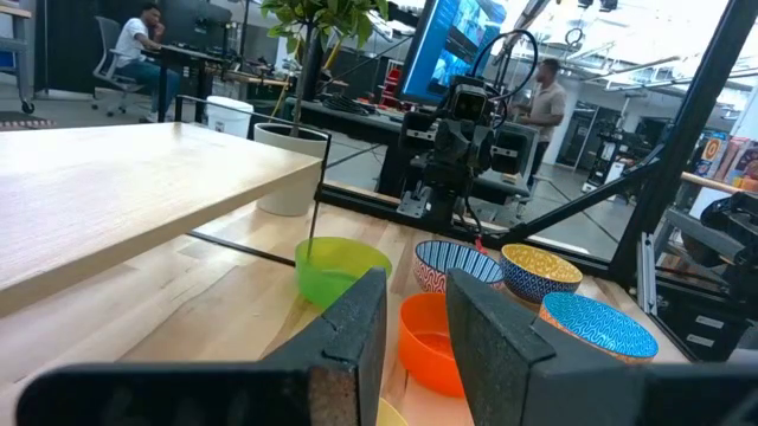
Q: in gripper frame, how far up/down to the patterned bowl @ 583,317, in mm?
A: 213 down
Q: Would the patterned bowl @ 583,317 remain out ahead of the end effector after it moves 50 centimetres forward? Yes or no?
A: no
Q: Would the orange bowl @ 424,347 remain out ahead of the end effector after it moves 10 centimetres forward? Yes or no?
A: yes
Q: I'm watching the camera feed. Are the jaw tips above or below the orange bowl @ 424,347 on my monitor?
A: above
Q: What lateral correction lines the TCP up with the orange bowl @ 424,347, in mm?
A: 26 right
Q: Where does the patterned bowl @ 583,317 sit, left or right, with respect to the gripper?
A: right
